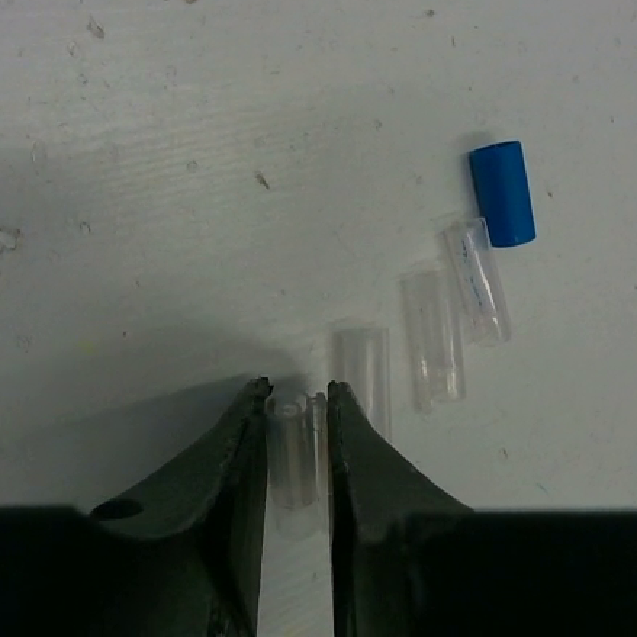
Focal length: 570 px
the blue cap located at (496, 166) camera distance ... 6.7 in
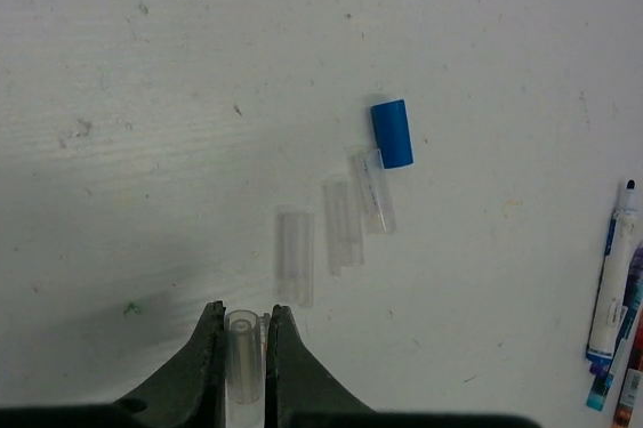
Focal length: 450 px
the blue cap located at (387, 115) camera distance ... 8.2 in
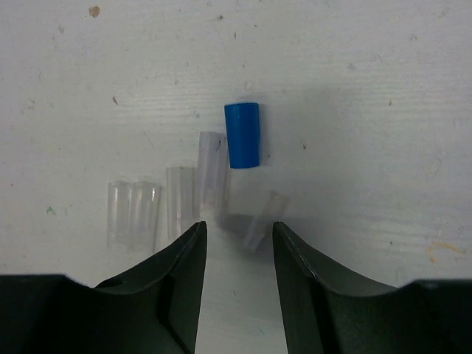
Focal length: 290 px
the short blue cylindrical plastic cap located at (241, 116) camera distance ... 5.2 in
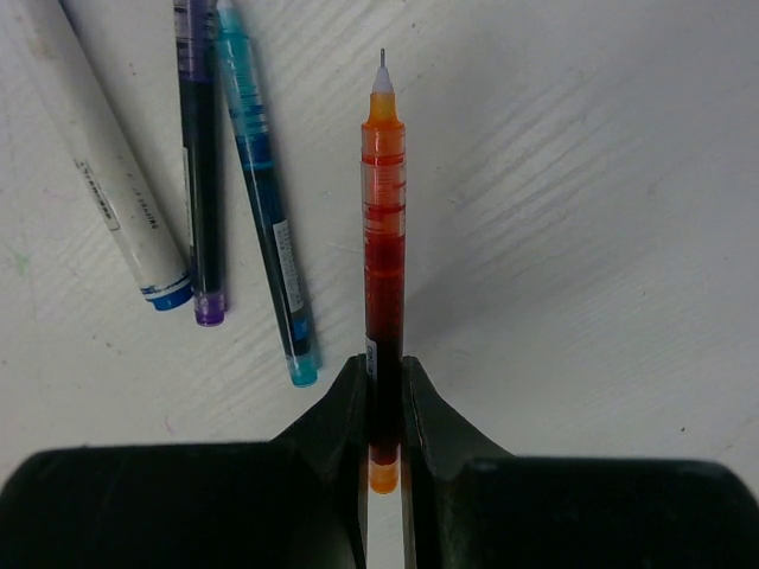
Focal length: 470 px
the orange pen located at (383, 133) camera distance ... 3.6 in
